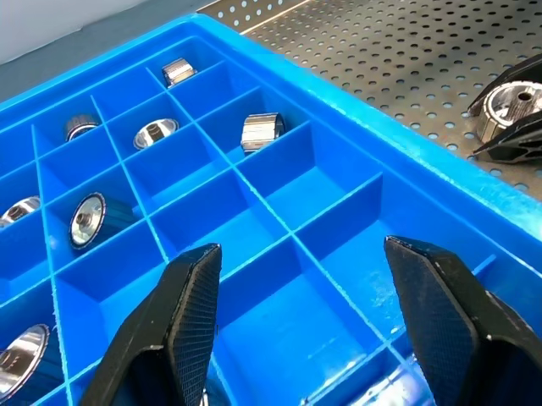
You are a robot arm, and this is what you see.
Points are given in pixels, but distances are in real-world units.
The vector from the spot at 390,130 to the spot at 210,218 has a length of 4.3 in.
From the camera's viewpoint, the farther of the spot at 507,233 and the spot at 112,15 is the spot at 112,15.
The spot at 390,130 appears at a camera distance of 5.6 in.
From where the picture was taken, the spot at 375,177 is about 6.0 in away.
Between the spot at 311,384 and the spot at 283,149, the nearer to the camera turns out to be the spot at 311,384.
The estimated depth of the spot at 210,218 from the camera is 7.7 in.
